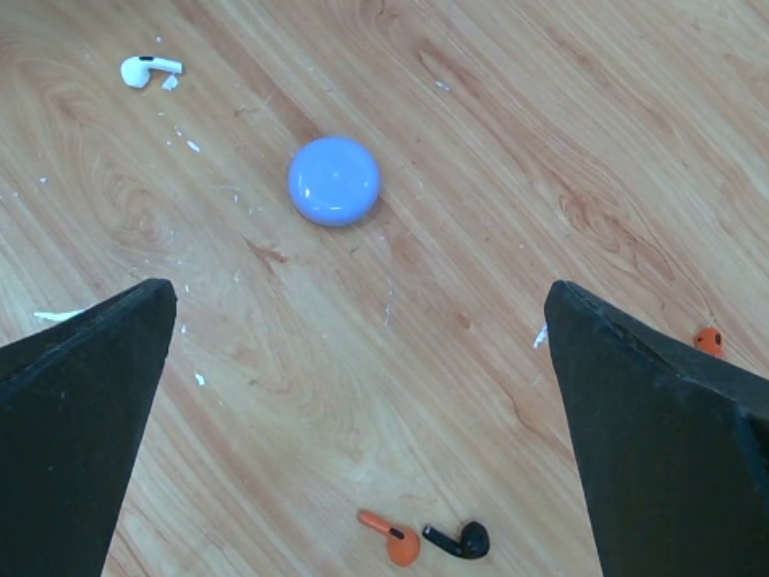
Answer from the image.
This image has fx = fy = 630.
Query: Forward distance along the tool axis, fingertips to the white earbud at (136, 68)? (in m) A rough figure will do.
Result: 0.20m.
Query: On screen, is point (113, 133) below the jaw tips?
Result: No.
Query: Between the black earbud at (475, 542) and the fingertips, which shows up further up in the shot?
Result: The fingertips.
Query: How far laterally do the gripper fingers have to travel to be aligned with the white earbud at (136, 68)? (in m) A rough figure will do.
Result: 0.13m left.
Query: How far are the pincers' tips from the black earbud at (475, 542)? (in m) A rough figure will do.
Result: 0.21m.
